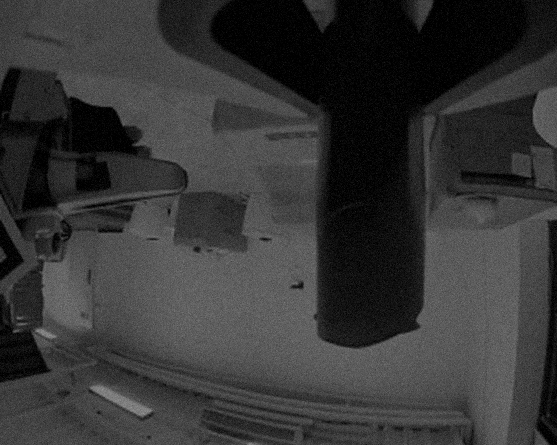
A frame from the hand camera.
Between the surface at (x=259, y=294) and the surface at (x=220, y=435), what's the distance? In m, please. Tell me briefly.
Around 1.73 m, point to point.

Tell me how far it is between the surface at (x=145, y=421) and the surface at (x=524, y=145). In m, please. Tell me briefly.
Around 4.45 m, point to point.

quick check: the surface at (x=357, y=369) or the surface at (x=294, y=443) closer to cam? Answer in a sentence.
The nearer one is the surface at (x=294, y=443).

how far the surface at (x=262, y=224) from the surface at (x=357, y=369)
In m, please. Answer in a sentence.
That's roughly 2.07 m.

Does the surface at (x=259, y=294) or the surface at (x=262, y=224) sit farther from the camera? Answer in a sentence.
The farther one is the surface at (x=259, y=294).

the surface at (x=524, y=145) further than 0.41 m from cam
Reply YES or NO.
YES

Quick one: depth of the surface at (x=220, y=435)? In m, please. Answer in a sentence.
Its depth is about 2.58 m.

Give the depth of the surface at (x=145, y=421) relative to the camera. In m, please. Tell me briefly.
Somewhere near 3.07 m.

